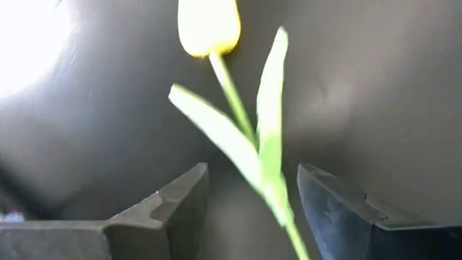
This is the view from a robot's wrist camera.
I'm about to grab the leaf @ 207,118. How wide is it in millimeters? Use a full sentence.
The real width of the leaf @ 207,118 is roughly 17 millimetres.
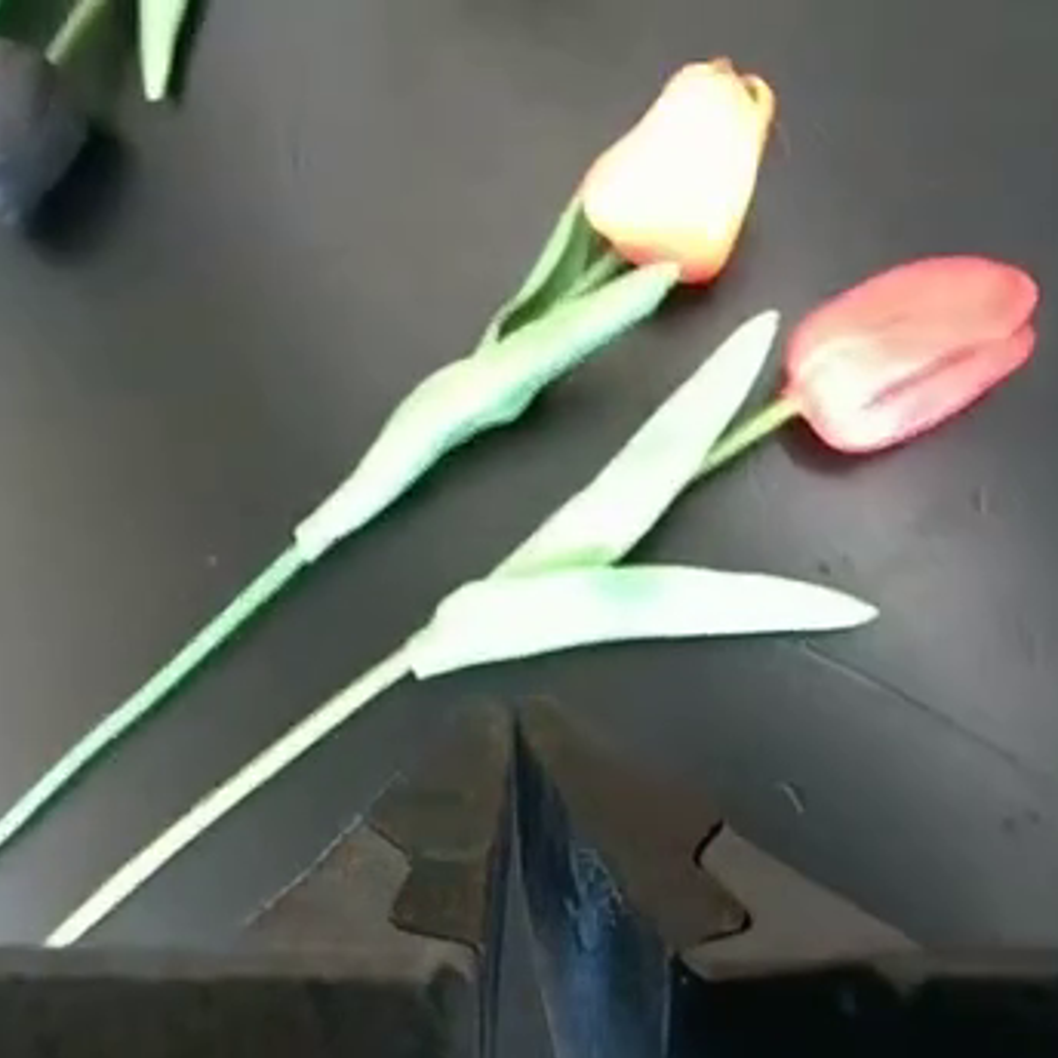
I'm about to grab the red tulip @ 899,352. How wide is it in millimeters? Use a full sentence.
The real width of the red tulip @ 899,352 is roughly 31 millimetres.
